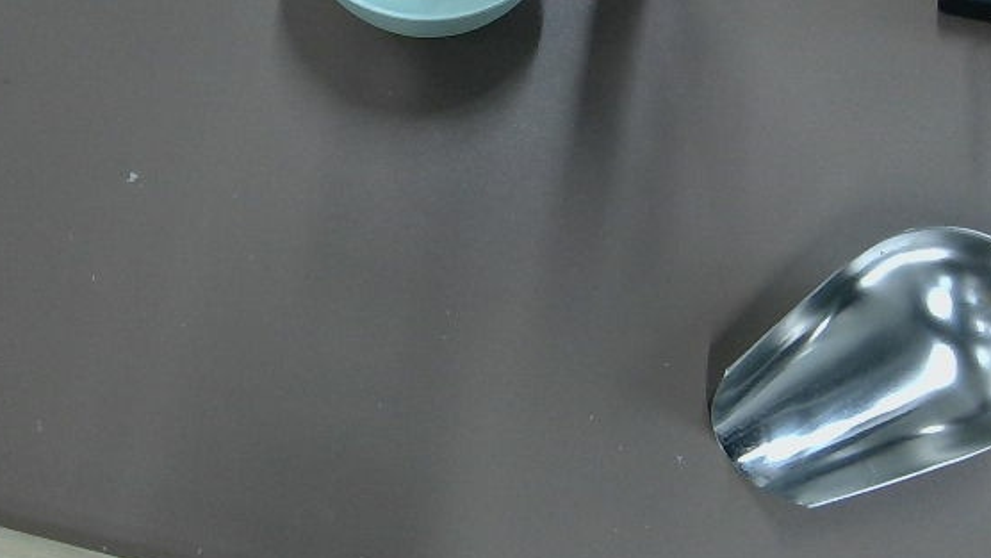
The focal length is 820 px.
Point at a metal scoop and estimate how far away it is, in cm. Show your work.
Position in the image: (872, 389)
Endpoints: (835, 273), (905, 477)
Size in the image = sqrt((905 - 835)**2 + (477 - 273)**2) = 216 px
Real size ~ 9.1 cm
Distance from the camera = focal length * real size / size in the image = 820 * 9.1 / 216 = 34.5 cm
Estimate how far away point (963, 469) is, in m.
0.37
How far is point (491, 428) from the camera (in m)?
0.38
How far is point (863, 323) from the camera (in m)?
0.36
